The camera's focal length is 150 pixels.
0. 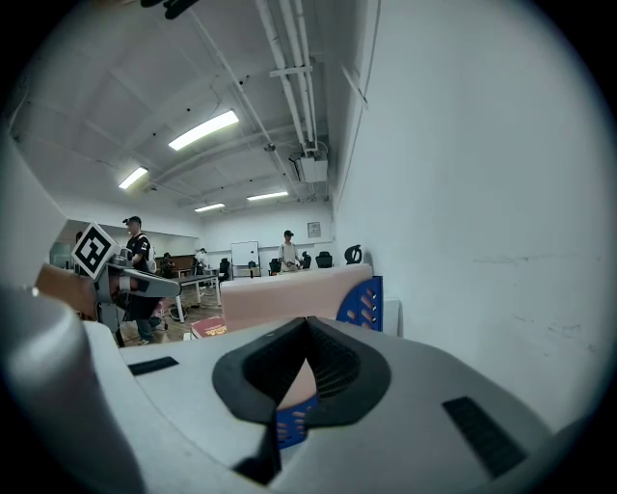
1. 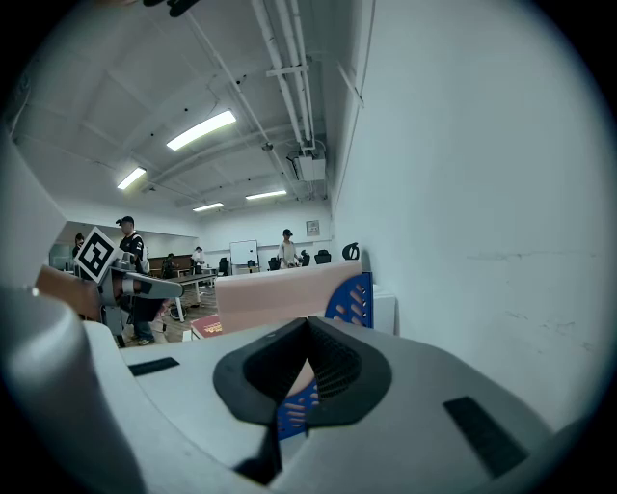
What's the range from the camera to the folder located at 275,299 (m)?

0.19 m.

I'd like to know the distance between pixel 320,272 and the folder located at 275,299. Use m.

0.08 m.

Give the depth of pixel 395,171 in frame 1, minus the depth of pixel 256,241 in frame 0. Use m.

-4.83 m.

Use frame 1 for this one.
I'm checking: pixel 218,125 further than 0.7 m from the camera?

Yes.

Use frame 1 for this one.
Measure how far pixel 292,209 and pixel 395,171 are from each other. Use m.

5.04 m.

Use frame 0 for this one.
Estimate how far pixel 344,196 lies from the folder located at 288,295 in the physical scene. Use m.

2.45 m.

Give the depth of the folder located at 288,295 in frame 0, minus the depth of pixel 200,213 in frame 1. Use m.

-5.29 m.

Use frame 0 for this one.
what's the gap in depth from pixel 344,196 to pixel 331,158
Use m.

0.67 m.

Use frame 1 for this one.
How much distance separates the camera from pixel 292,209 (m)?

5.46 m.

